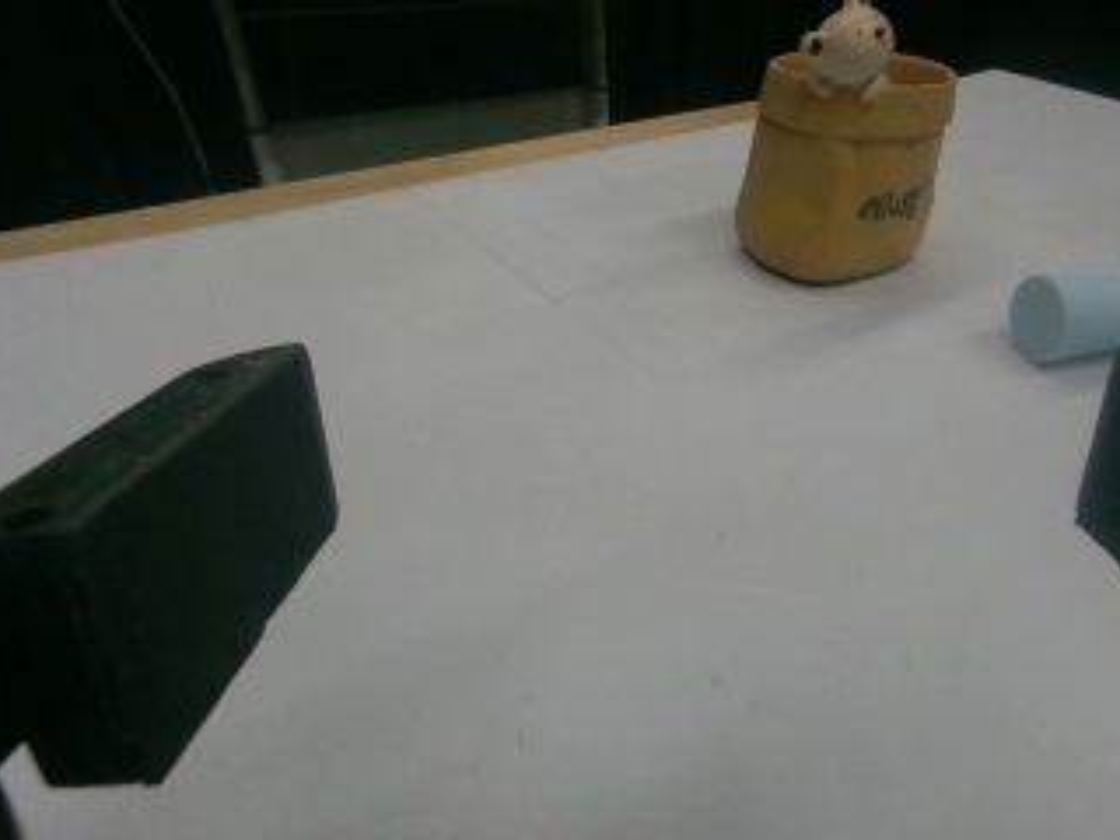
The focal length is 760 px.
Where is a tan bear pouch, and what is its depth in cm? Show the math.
Pixel: (841, 166)
Edge pixels: (753, 147), (931, 185)
Span in pixels = √((931 - 753)² + (185 - 147)²) = 182 px
Real span ≈ 7.3 cm
Depth = focal length × real span / span in pixels = 760 × 7.3 / 182 = 30.5 cm
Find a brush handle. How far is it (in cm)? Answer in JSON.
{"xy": [1079, 316], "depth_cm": 25.7}
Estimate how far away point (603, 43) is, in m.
1.763
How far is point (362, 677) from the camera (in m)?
0.160
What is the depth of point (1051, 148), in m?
0.480
